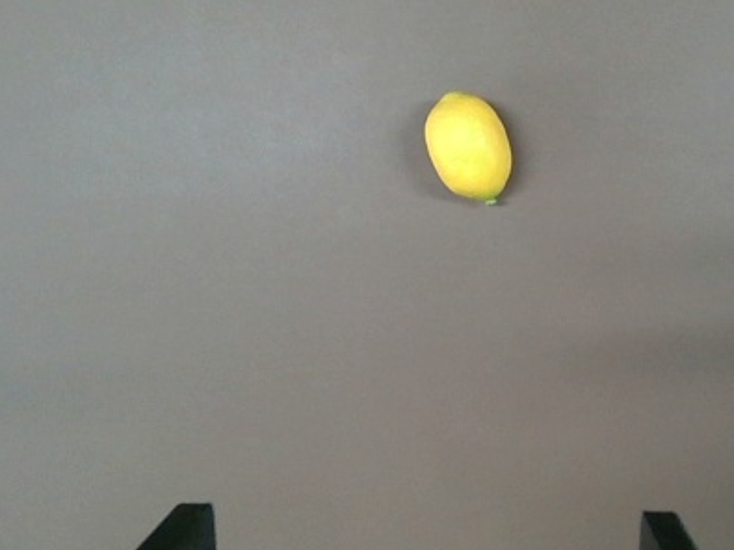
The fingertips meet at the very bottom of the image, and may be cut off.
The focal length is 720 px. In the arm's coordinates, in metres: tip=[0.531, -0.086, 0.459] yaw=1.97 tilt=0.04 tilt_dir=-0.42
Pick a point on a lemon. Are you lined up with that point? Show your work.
Lemon: at (471, 153)
Going straight down, the gripper lands at: (477, 284)
Offset right in the picture ~ -0.001 m
Offset up in the picture ~ 0.109 m
Picture right, in the arm's axes = (cos(yaw), sin(yaw)) = (cos(1.97), sin(1.97)) = (-0.389, 0.921)
Picture up, in the arm's axes = (-sin(yaw), cos(yaw)) = (-0.921, -0.389)
Move = offset right * picture right + offset up * picture up = -0.001 * (-0.389, 0.921) + 0.109 * (-0.921, -0.389) = (-0.100, -0.043) m
Target = tip + move = (0.531, -0.086) + (-0.100, -0.043) = (0.431, -0.129) m
Distance to move = sqrt((-0.100)**2 + (-0.043)**2) = 0.109 m
Lined up (within 0.02 m)? 0.109 >= 0.02, so no
